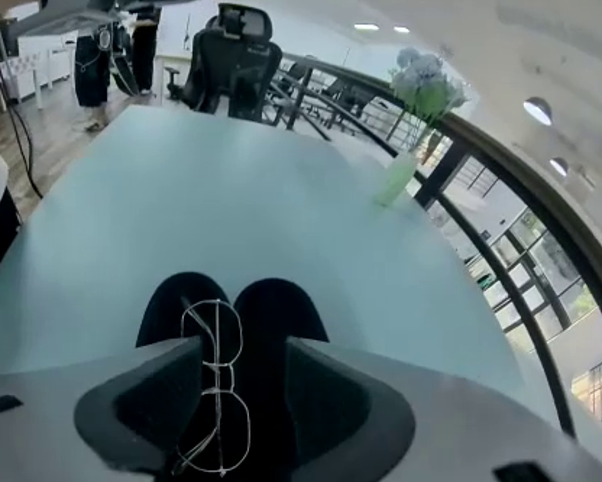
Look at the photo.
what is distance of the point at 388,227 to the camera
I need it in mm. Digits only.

403

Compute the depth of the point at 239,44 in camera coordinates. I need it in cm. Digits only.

85.9

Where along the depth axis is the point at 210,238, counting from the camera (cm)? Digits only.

22.6

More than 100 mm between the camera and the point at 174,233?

yes

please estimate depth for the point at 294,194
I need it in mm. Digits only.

353

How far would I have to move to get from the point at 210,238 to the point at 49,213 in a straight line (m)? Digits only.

0.201

